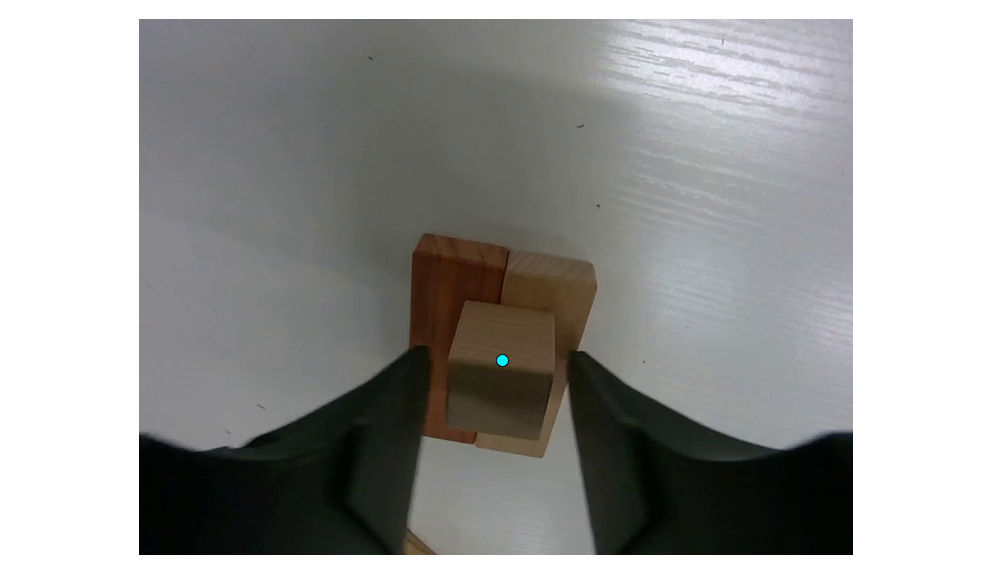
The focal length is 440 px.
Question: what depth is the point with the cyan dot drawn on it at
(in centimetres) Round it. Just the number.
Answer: 12

